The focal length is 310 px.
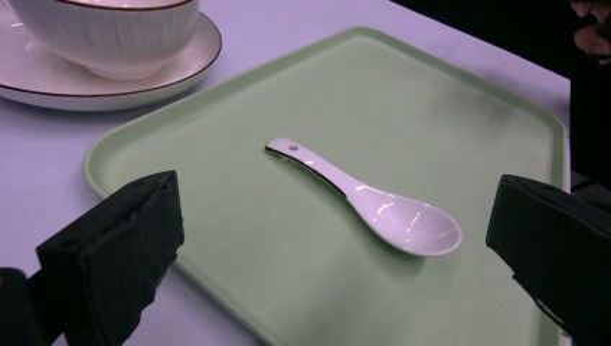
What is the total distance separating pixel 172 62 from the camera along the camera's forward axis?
0.254 m

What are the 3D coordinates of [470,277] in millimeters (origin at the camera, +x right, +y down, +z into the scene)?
(98, 62, 184)

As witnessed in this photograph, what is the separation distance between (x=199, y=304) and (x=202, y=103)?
0.149 metres

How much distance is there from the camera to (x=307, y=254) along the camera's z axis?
0.172 metres

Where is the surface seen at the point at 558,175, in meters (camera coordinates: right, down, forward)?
(0.225, 0.002, 0.277)

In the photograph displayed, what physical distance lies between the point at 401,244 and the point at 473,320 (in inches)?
2.10

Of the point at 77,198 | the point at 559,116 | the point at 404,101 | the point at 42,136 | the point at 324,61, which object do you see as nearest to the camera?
the point at 77,198

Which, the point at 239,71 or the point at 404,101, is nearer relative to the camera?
the point at 239,71

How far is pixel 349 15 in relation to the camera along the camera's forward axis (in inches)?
18.44

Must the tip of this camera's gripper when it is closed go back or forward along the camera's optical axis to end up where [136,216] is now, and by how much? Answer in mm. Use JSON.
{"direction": "back", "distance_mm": 47}

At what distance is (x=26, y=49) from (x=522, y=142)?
437 millimetres

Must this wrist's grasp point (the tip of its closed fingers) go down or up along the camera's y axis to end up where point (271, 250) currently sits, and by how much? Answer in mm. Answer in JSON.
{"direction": "down", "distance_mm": 34}

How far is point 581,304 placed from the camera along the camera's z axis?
0.210ft

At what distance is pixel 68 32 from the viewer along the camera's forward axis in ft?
0.586

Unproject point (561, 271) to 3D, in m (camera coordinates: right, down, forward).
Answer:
(0.056, 0.022, 0.068)

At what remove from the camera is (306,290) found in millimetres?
157

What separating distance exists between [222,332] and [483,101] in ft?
1.170

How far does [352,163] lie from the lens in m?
0.232

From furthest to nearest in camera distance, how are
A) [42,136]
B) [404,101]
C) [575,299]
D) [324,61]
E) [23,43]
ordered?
[324,61] > [404,101] > [23,43] > [42,136] > [575,299]

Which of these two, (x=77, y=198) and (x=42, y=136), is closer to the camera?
(x=77, y=198)

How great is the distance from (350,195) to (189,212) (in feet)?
0.313

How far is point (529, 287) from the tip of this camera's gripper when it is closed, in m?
0.062

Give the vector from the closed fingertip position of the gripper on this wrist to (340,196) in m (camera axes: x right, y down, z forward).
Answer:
(0.014, 0.008, 0.093)

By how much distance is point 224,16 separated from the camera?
0.369m

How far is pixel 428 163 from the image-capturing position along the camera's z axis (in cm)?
25.2

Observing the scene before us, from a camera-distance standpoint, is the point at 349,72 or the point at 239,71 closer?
the point at 239,71

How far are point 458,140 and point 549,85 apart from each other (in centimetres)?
27.7
